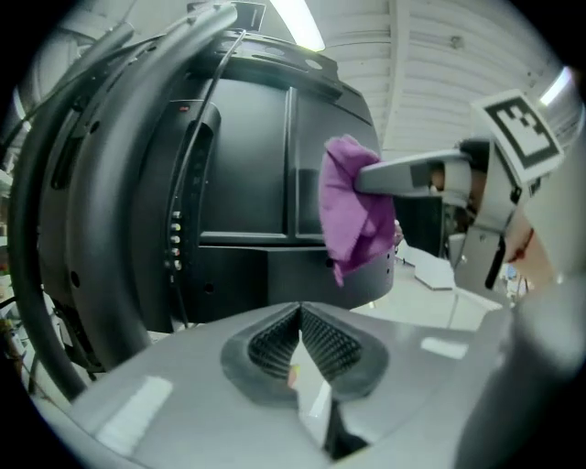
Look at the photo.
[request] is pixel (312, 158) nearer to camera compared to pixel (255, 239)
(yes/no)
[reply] No.
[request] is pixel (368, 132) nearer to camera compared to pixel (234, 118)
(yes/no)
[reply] No.
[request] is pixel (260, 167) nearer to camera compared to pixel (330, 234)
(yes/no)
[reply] No.
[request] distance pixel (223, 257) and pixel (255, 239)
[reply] 4.7 cm.
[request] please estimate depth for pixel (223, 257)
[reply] 15.6 cm.
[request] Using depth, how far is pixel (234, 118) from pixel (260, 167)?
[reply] 10.4 cm.
